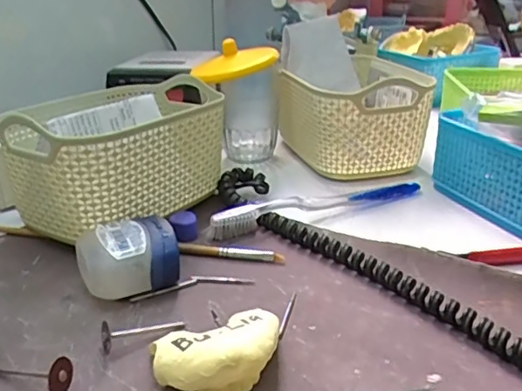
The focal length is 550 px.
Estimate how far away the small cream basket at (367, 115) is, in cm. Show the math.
Edge pixels: (279, 117), (430, 117)
True size parallel to the image plane ≈ 14.9 cm
Apparent size = 430 - 279 = 151 px
Distance from the camera = focal length × true size / apparent size = 550 × 14.9 / 151 = 54.3 cm
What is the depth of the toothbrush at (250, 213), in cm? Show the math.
Edge pixels: (208, 229), (415, 182)
True size parallel to the image plane ≈ 16.6 cm
Apparent size = √((415 - 208)² + (229 - 182)²) = 212 px
Distance from the camera = focal length × true size / apparent size = 550 × 16.6 / 212 = 43.1 cm
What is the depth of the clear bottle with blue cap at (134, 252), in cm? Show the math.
Edge pixels: (78, 269), (178, 244)
True size parallel to the image plane ≈ 6.5 cm
Apparent size = √((178 - 78)² + (269 - 244)²) = 103 px
Distance from the camera = focal length × true size / apparent size = 550 × 6.5 / 103 = 34.7 cm
